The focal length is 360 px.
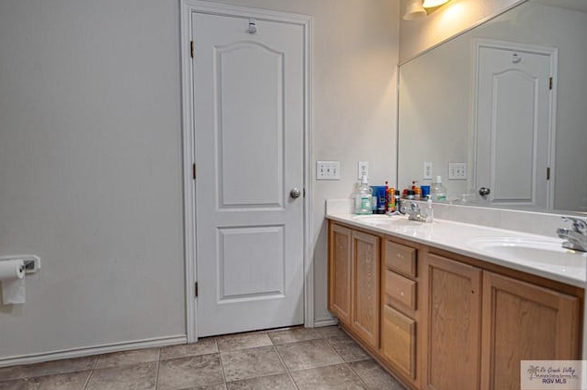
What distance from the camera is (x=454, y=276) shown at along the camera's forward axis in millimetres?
1311

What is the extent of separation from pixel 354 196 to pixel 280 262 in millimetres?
675

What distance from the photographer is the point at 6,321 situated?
192cm

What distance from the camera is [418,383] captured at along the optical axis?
5.04 ft

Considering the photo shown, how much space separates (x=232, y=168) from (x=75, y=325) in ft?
4.11

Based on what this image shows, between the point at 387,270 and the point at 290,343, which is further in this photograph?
the point at 290,343

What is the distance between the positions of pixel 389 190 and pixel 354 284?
2.36 ft

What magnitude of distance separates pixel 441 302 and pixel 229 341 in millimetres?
1364

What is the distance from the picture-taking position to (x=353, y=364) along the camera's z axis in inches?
76.4

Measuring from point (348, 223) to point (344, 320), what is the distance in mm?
618

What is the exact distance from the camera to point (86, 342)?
80.2 inches

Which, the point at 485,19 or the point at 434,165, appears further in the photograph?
the point at 434,165

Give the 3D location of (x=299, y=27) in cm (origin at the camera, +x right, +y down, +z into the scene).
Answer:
(4, -109, 233)

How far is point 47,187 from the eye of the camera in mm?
1947

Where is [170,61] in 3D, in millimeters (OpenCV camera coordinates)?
(-719, -778, 2098)

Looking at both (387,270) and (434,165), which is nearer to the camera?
(387,270)

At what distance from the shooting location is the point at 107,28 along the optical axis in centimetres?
199

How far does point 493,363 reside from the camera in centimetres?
115

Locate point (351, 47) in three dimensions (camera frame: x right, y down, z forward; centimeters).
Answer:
(40, -100, 244)

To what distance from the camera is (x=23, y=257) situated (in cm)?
193

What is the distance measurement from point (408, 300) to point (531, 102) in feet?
3.44
